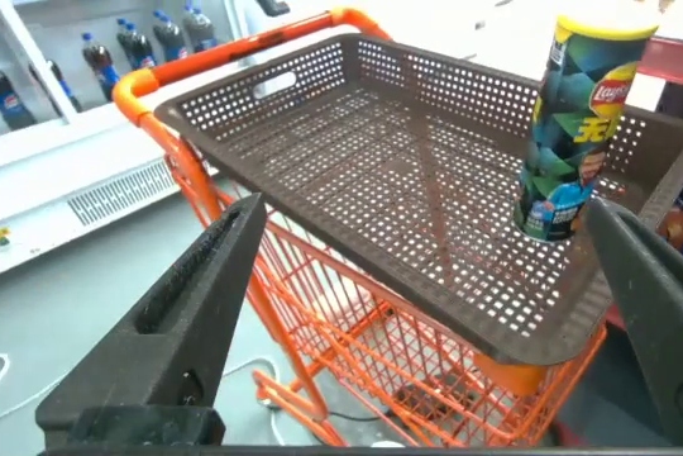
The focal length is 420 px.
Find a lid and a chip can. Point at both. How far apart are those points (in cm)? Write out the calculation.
Lid: at (609, 19), depth ~ 27.3 cm
Chip can: at (597, 50), depth ~ 27.7 cm
Difference in the image plane ~ 2.0 cm
Depth difference = 27.7 - 27.3 = 0.4 cm
Total distance = sqrt(difference in the image plane**2 + depth difference**2) = sqrt(2.0**2 + 0.4**2) = 2.0 cm
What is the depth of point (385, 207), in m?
0.458
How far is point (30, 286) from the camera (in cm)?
154.0
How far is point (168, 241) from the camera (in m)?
1.642
